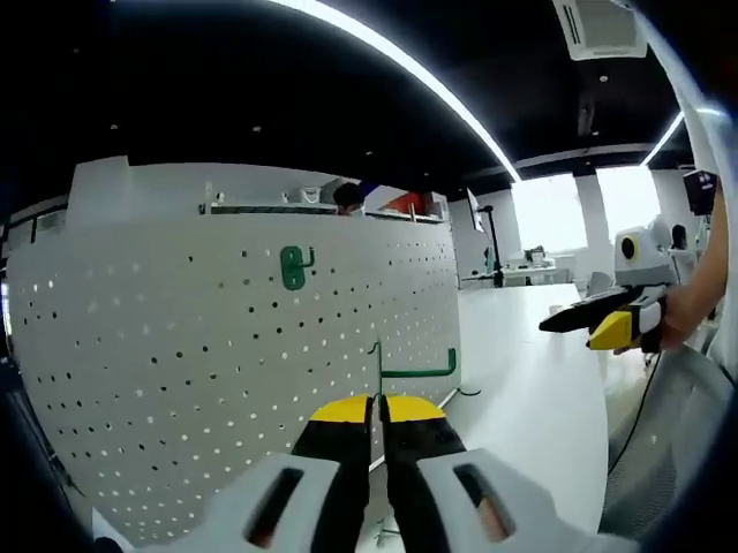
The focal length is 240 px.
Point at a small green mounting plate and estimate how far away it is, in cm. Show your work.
Pixel: (291, 256)
Endpoints: (297, 247), (297, 289)
Size in the image = 289 - 247 = 42 px
Actual size ≈ 4.4 cm
Depth = focal length × actual size / size in the image = 240 × 4.4 / 42 = 25.1 cm
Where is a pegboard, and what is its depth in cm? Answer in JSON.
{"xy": [175, 368], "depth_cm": 14.6}
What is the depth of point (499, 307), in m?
1.23
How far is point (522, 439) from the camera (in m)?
0.28
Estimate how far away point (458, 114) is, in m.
2.09
